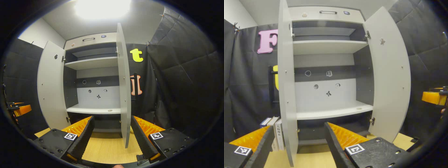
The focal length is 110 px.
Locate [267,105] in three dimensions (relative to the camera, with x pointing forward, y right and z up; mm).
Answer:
(336, -258, -106)

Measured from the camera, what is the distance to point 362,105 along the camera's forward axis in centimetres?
29.1

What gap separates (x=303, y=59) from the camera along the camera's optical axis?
28.9cm

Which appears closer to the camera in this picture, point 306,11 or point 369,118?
point 306,11

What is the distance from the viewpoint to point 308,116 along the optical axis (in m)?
0.23

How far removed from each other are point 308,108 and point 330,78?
12.5 cm

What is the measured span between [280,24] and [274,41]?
0.31 metres

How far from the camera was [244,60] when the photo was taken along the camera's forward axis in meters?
0.28

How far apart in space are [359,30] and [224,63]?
48.7cm

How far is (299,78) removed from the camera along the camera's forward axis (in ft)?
0.94

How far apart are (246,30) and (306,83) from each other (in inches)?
16.05

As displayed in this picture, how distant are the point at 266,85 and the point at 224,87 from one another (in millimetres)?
174

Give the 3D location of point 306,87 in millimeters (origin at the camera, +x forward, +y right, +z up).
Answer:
(298, -86, -11)

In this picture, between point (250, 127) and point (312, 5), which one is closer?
point (312, 5)

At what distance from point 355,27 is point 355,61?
124 millimetres

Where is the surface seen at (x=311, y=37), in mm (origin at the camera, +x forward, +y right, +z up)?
(296, -68, 169)

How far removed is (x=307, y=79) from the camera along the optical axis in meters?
0.29

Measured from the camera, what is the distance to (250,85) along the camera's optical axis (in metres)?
0.30

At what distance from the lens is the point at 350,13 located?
0.23 m

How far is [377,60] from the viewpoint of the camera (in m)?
0.23

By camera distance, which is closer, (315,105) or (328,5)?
(328,5)
